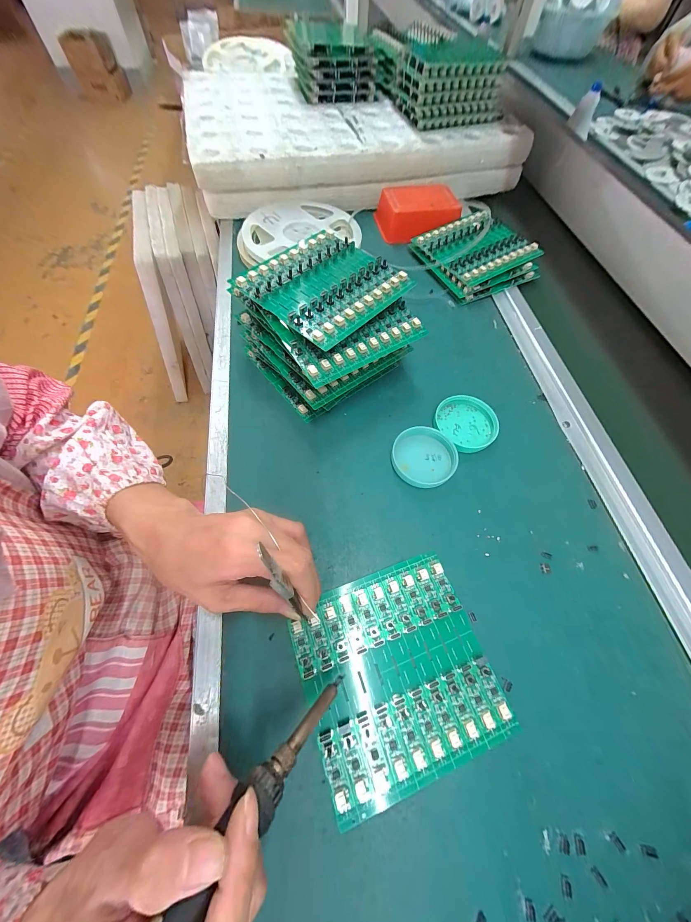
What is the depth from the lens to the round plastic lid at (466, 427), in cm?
33.1
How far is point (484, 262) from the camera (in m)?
0.430
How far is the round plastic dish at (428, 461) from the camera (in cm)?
30.5
